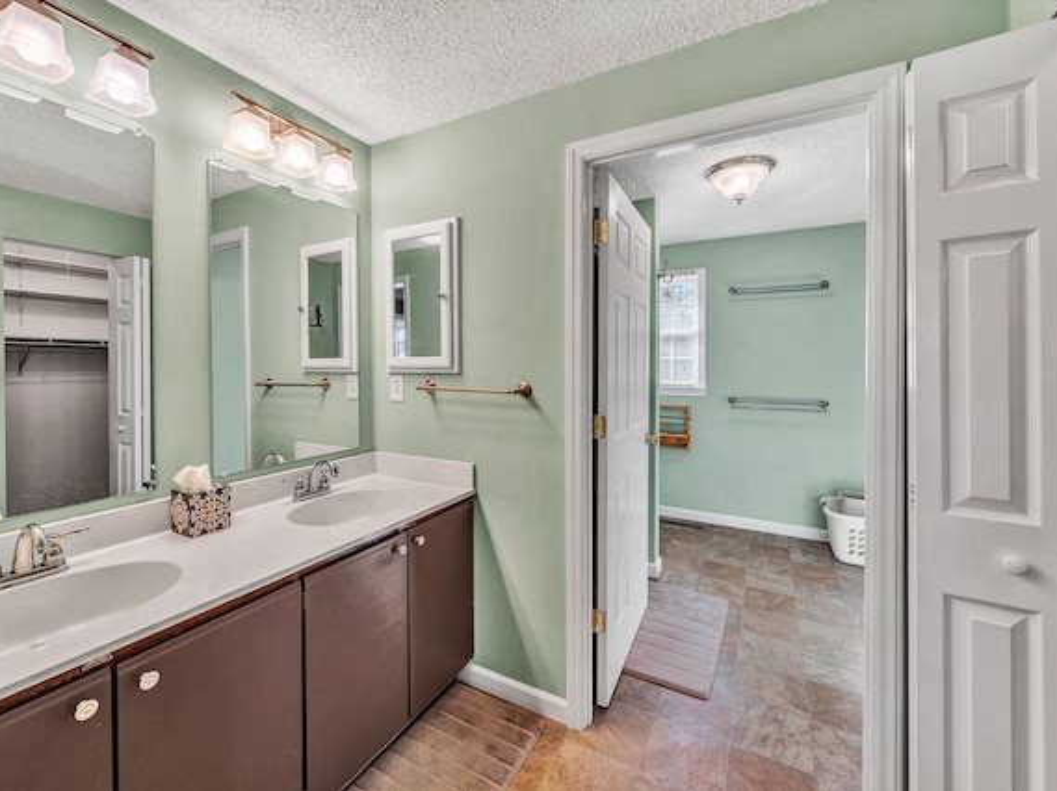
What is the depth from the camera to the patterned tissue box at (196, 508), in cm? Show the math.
Opposite edges: (169, 511), (231, 511)
Actual span parallel to the image plane ≈ 19.0 cm
Apparent span = 231 − 169 = 62 px
Focal length ≈ 460 px
Depth = focal length × actual span / apparent span = 460 × 19.0 / 62 = 141.0 cm
